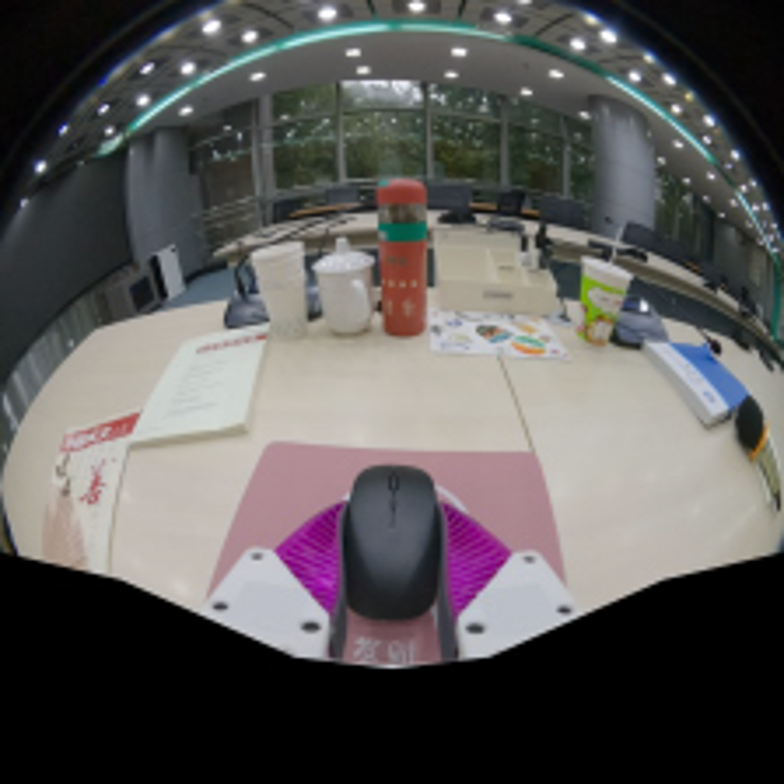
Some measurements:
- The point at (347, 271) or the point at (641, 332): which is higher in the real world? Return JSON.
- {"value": "point at (347, 271)"}
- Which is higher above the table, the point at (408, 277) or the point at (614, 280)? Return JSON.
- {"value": "point at (614, 280)"}
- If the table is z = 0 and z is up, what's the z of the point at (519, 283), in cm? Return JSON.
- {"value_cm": 5.0}
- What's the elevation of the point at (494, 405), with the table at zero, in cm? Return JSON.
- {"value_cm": 0.0}
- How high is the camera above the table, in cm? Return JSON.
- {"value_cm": 21.9}
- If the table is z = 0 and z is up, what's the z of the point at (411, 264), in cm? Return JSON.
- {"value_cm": 10.7}
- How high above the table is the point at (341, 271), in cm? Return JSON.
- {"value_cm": 10.5}
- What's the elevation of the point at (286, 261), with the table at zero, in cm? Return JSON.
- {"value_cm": 12.4}
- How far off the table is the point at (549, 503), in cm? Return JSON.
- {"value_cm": 0.0}
